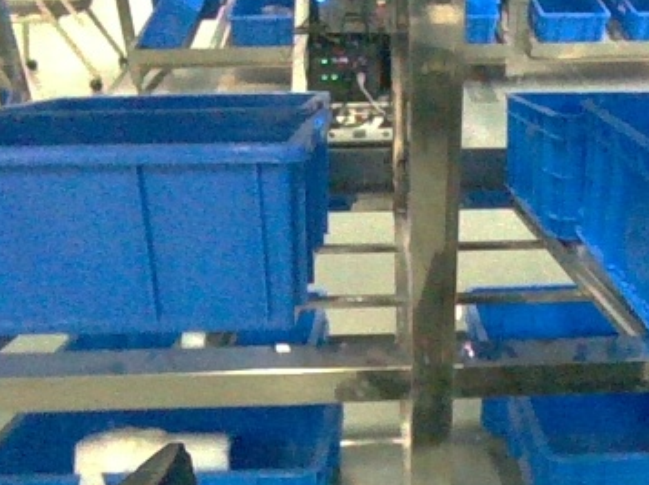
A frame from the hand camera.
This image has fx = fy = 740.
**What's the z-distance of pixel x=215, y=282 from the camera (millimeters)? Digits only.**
683

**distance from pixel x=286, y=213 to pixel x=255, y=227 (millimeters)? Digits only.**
30

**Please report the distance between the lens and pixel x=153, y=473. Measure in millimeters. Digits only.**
93

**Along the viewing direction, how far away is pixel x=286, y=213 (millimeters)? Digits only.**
659

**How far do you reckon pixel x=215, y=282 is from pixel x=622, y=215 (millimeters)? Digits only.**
407

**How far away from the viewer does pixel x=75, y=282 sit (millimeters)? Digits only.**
691

